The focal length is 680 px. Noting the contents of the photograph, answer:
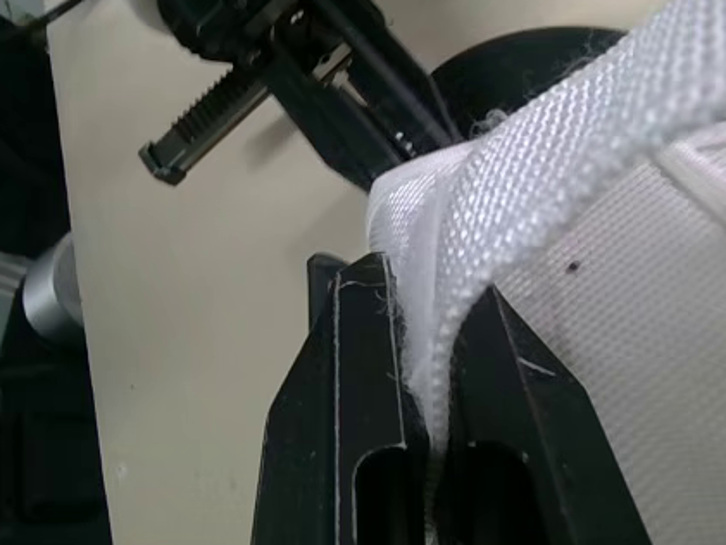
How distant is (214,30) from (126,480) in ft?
0.512

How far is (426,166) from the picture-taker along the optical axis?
0.110 metres

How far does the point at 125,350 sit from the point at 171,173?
9.1 cm

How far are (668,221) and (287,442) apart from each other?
7.9 centimetres

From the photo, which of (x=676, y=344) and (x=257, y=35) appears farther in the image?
(x=257, y=35)

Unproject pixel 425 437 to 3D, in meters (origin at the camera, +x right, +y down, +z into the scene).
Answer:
(0.006, 0.016, 0.066)

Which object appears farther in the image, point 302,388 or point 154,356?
point 154,356

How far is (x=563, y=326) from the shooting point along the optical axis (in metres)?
0.109

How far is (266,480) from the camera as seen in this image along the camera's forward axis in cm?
6.3

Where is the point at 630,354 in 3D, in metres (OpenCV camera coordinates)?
(0.041, 0.013, 0.104)

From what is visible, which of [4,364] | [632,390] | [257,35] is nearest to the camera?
[632,390]

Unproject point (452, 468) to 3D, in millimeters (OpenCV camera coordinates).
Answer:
(9, 19, 66)

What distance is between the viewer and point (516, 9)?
0.636 feet

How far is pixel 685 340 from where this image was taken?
10.3 centimetres

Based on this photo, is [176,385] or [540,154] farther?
[176,385]

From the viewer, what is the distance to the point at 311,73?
14.8 centimetres

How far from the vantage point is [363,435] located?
62 millimetres

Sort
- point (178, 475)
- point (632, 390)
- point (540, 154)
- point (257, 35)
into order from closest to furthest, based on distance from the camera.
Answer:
point (540, 154), point (632, 390), point (257, 35), point (178, 475)

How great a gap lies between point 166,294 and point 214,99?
9.2cm

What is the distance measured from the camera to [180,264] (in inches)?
9.45

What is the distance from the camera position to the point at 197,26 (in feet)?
0.448

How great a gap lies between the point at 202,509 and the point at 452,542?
15.8 cm
